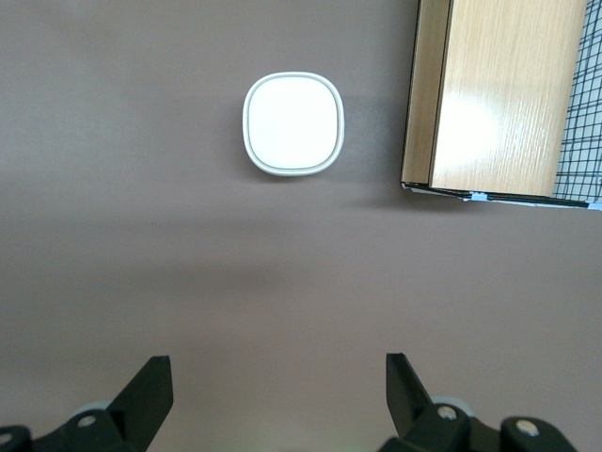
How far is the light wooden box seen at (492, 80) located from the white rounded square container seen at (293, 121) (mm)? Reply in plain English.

Somewhere around 245 millimetres.

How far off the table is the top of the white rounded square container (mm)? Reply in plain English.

It reaches 137 millimetres.

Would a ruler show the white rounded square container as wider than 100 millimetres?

Yes.

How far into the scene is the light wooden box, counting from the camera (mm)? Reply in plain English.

431 millimetres, roughly.

